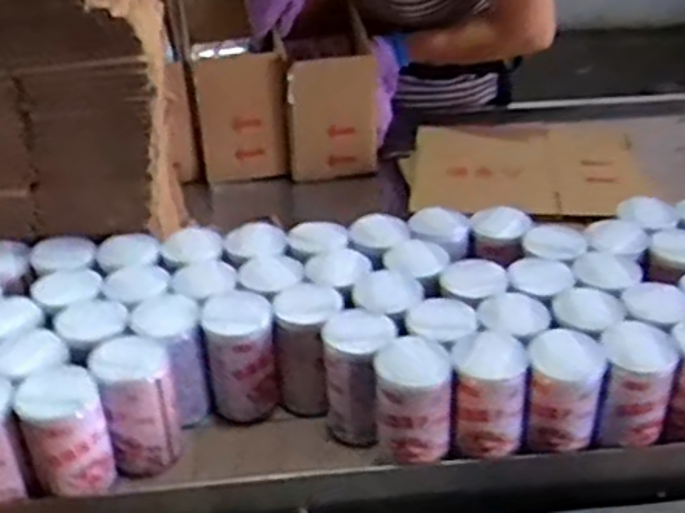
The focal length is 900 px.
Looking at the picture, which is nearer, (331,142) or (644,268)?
(644,268)

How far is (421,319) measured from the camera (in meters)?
0.789

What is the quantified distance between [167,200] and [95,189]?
0.215 meters

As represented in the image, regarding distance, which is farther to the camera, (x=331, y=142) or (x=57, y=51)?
(x=331, y=142)

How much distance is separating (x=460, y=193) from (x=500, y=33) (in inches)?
8.81

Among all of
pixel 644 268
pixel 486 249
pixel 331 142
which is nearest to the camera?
pixel 644 268

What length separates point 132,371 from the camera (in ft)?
2.479

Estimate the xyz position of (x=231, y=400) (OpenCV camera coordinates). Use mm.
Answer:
(-104, 135, 840)

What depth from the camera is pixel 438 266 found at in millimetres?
851

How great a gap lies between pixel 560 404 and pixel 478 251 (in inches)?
8.67

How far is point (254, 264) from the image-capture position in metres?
0.884

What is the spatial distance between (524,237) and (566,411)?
20.5 centimetres

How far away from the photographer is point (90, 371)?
2.477ft

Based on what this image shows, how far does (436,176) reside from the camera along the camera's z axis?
1.258m

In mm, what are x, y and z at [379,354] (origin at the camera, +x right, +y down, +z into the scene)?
(31, 81, 743)

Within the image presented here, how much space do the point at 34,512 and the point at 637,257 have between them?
590mm

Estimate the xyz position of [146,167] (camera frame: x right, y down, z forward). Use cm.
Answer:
(-19.9, -9.0, 92.0)

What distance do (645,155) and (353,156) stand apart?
40.5cm

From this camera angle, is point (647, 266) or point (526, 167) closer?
point (647, 266)

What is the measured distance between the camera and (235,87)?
1.179m

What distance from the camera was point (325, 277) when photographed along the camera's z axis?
0.865m

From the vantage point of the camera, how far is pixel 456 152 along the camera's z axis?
4.095 ft

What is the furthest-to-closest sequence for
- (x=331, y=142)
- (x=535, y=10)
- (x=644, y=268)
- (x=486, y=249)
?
1. (x=331, y=142)
2. (x=535, y=10)
3. (x=486, y=249)
4. (x=644, y=268)
